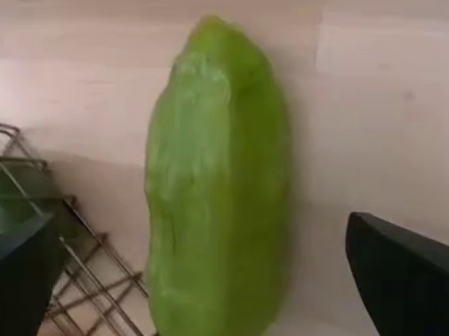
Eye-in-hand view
in-plane offset from the gripper's centerline to the pale cucumber-like vegetable seen at column 217, row 150 (inches) = right by 0.1, up by 0.4
the pale cucumber-like vegetable seen at column 217, row 150 depth value (inches) = 5.4
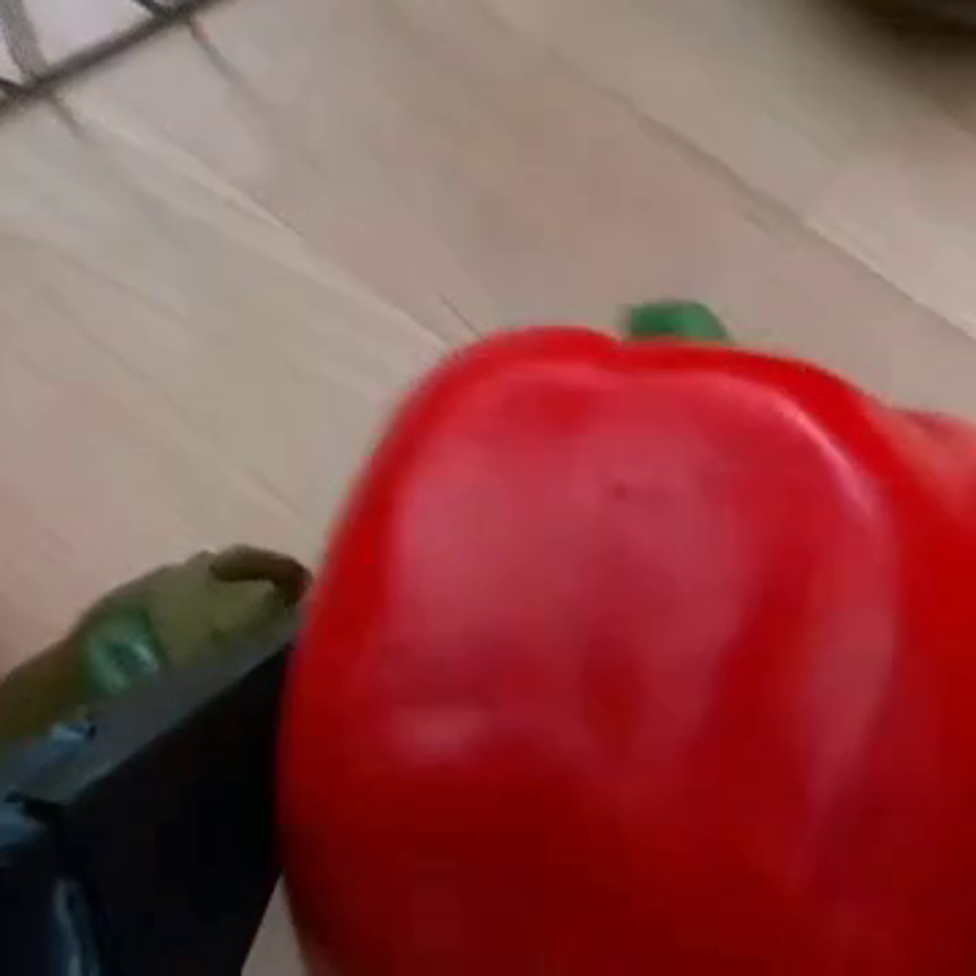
the red pepper seen at column 676, row 730 depth value (inches) = 2.6
